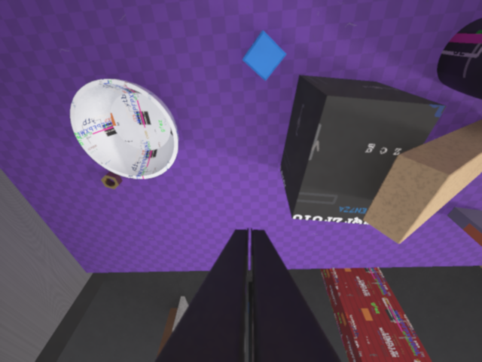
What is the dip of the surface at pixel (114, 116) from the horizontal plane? 1 deg
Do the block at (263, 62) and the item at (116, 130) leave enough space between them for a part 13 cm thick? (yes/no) no
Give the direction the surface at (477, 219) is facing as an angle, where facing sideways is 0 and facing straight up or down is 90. 0 deg
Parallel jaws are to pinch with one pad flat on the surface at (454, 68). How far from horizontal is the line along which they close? 4 deg
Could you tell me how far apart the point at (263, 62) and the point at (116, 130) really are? 14 cm
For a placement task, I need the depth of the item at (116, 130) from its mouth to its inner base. 3 cm
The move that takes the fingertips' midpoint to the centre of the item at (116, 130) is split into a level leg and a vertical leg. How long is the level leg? 10 cm
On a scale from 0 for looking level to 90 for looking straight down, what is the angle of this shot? 56 deg
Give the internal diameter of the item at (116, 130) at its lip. 8 cm
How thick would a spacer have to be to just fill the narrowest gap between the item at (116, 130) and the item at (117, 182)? 3 cm
